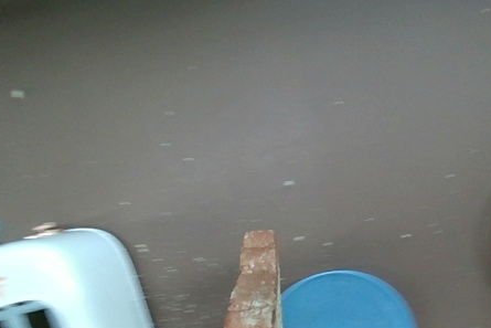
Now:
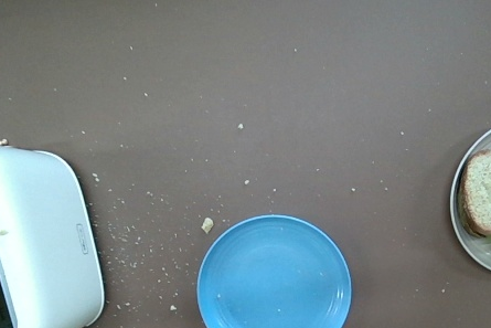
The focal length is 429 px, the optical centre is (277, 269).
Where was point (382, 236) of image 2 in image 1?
[437, 279]
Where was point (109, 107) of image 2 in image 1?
[151, 175]
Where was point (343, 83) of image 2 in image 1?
[388, 131]
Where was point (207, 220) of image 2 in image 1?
hidden
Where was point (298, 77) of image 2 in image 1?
[343, 129]
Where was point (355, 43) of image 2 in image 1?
[397, 91]
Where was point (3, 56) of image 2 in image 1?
[35, 133]
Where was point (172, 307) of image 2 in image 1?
out of view
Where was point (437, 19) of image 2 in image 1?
[475, 62]
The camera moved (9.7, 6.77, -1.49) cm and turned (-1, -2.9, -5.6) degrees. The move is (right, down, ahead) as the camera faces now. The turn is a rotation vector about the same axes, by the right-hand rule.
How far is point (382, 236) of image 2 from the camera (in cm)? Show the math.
Same point in image 1: (437, 279)
Lens distortion: small
Corrected for the turn = (437, 279) rotated by (1, 2.9, 5.6) degrees = (461, 289)
Shift in x = 461 - 382 = 79 px
Pixels from centre = 461 - 277 = 184 px
Depth = (focal length * move right - pixels from centre * move ahead) / shift = (429 * 9.7 - 184 * (-1.49)) / 79 = (4161.3 - (-274.16)) / 79 = 4435.46 / 79 = 56.1 cm
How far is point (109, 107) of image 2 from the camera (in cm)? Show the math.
Same point in image 1: (151, 175)
Lens distortion: small
Corrected for the turn = (151, 175) rotated by (1, 2.9, 5.6) degrees = (184, 158)
Shift in x = 184 - 109 = 75 px
Pixels from centre = 184 - 277 = -93 px
Depth = (focal length * move right - pixels from centre * move ahead) / shift = (429 * 9.7 - (-93) * (-1.49)) / 75 = (4161.3 - 138.57) / 75 = 4022.73 / 75 = 53.6 cm
